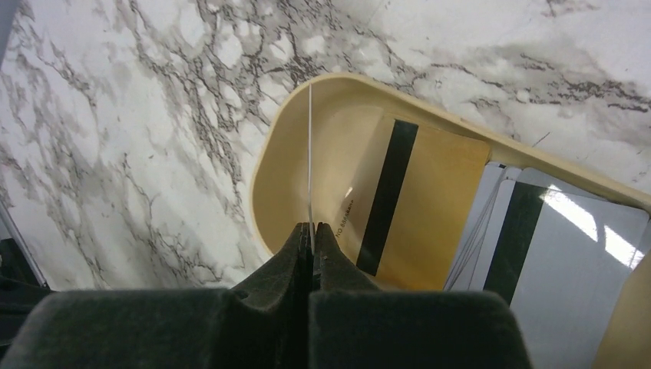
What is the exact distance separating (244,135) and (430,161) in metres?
0.129

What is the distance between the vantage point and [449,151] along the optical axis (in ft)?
0.536

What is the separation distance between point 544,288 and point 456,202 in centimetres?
5.3

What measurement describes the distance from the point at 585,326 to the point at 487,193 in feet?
0.226

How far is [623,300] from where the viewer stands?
135mm

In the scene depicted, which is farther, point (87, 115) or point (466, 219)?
point (87, 115)

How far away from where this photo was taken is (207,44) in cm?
24.2

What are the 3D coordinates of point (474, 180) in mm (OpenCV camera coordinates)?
(71, -3, 159)

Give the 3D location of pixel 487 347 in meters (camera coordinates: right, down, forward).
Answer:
(0.014, 0.014, 0.029)

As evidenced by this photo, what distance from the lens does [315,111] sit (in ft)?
0.599

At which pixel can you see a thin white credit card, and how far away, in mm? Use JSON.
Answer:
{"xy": [310, 153], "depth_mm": 194}

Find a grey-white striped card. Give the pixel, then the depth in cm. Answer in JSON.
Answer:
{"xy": [572, 269], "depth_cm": 14.2}

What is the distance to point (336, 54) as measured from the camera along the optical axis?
0.197 metres

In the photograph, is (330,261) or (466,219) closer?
(330,261)

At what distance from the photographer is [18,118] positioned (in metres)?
0.385

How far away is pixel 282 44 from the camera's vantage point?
0.700 ft

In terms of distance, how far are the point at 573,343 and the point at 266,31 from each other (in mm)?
237

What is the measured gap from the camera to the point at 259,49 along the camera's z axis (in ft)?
0.727

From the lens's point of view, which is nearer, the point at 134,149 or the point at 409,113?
the point at 409,113
